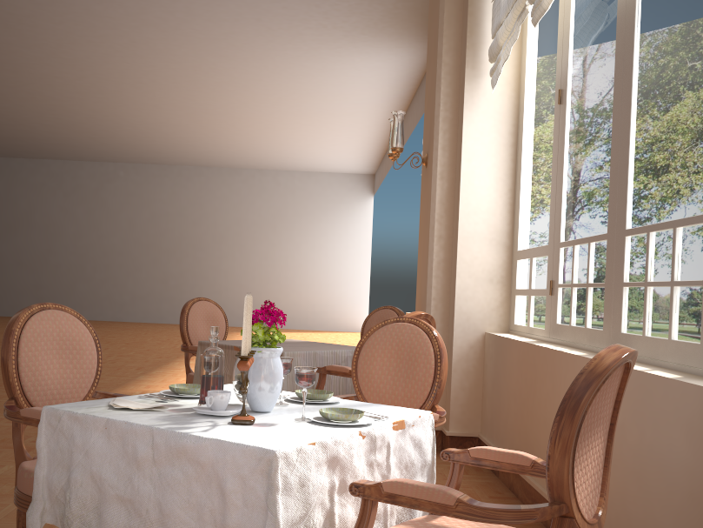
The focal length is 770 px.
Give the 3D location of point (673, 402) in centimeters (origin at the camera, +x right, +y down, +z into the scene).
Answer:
(96, 41, 232)

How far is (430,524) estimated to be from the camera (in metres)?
1.95

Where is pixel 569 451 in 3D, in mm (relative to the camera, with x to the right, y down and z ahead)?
(421, 361, 1495)

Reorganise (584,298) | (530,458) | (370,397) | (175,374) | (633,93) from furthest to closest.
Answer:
1. (175,374)
2. (584,298)
3. (633,93)
4. (370,397)
5. (530,458)

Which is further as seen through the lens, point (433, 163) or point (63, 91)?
point (63, 91)

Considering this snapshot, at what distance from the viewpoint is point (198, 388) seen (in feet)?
7.77

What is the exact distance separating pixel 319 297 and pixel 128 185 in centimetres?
558

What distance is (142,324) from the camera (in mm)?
18567

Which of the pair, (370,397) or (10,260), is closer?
(370,397)

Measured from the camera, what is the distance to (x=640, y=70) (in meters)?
3.10

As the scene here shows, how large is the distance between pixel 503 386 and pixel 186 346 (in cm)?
206

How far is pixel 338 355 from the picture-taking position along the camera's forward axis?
439 centimetres

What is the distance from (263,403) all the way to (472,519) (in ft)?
2.36

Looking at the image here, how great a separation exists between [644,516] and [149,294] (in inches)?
702

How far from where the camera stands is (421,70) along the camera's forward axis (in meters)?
10.4

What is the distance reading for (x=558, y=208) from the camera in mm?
4028

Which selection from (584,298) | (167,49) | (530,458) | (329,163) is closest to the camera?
(530,458)

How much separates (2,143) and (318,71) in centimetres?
997

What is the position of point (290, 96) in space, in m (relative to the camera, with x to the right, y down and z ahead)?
(-0.95, -2.59, 12.06)

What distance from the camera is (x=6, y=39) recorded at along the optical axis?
31.7 ft

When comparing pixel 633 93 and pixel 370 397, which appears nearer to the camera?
pixel 370 397

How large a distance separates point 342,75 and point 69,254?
11.2m

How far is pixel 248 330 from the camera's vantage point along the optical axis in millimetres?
1895
